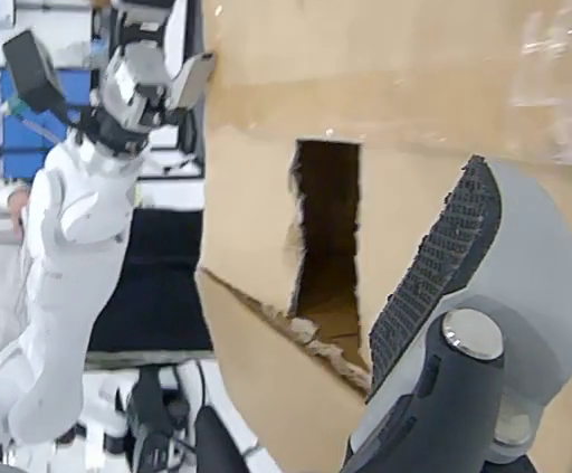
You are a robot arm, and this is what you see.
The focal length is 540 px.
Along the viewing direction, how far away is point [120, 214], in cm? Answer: 53 cm
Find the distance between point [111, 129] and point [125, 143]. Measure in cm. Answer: 2 cm
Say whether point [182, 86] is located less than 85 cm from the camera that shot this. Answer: yes
